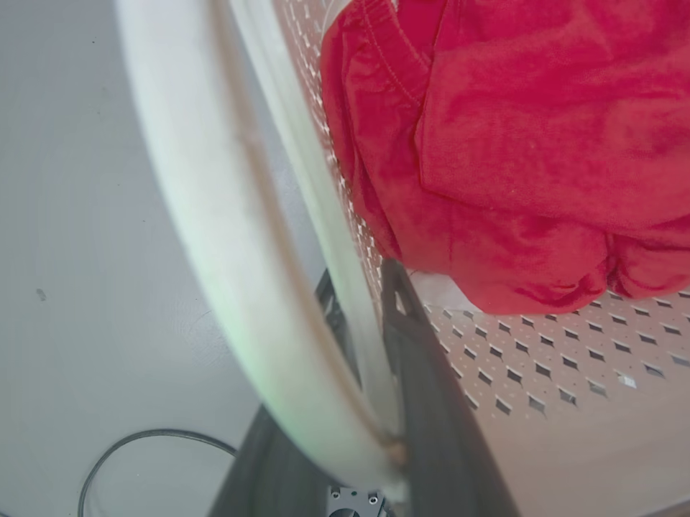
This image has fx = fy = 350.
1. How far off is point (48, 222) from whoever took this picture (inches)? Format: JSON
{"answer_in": 14.3}
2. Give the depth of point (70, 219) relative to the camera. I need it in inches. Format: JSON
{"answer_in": 14.1}
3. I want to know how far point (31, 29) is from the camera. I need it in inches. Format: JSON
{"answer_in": 13.1}
